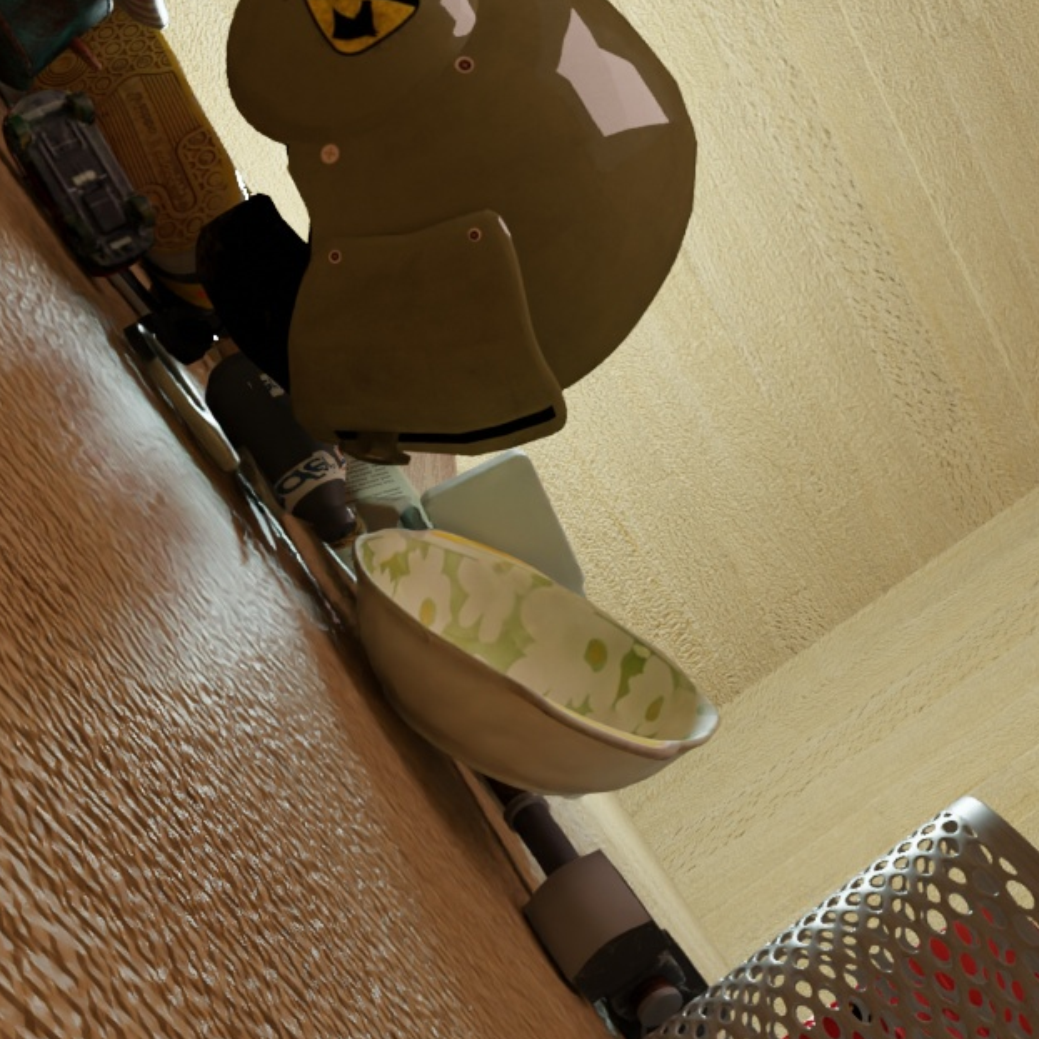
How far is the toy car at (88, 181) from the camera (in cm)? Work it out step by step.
Endpoints: (27, 94), (127, 269)
Actual size ≈ 9.4 cm
Size in pixels = √((127 - 27)² + (269 - 94)²) = 202 px
Focal length ≈ 1530 px
Depth = focal length · actual size / size in pixels = 1530 · 9.4 / 202 = 71.2 cm
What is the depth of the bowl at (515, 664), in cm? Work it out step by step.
Endpoints: (356, 541), (701, 745)
Actual size ≈ 18.9 cm
Size in pixels = √((701 - 356)² + (745 - 541)²) = 401 px
Depth = focal length · actual size / size in pixels = 1530 · 18.9 / 401 = 72.1 cm
